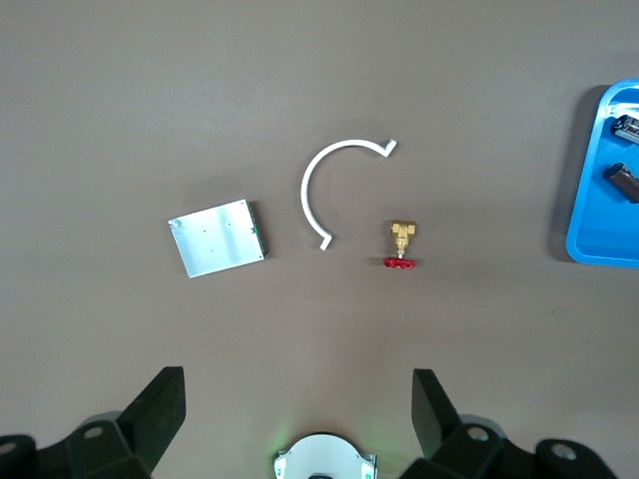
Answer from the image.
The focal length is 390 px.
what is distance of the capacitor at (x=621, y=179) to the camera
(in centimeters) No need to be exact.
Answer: 55 centimeters
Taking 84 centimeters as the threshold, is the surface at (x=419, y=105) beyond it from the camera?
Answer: no
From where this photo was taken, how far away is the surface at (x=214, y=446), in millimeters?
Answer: 745 millimeters
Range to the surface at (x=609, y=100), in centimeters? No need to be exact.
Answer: 53 centimeters
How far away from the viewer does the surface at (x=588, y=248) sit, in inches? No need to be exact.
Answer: 24 inches
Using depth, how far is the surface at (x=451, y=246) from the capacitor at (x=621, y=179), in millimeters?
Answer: 254 millimeters
